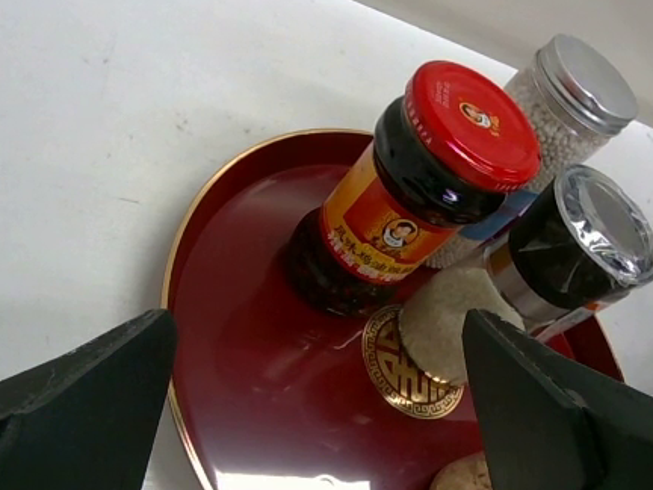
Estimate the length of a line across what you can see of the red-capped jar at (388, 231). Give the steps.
Physical size: about 13.9 cm
Endpoints: (327, 309), (501, 90)
Apparent size = sqrt((501 - 327)^2 + (309 - 90)^2) = 280 px
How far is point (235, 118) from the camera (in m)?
0.376
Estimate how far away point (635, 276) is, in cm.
24.6
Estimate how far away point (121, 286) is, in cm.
28.0
